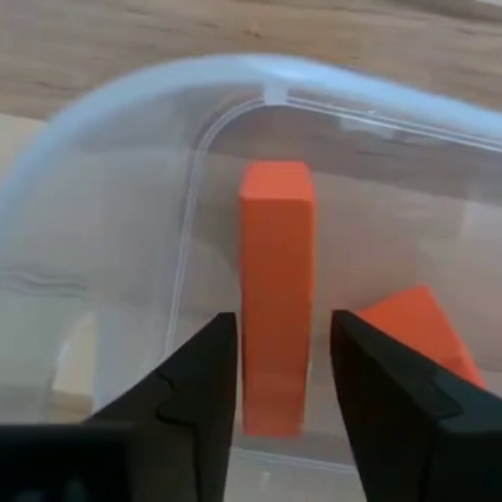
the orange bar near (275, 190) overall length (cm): 7
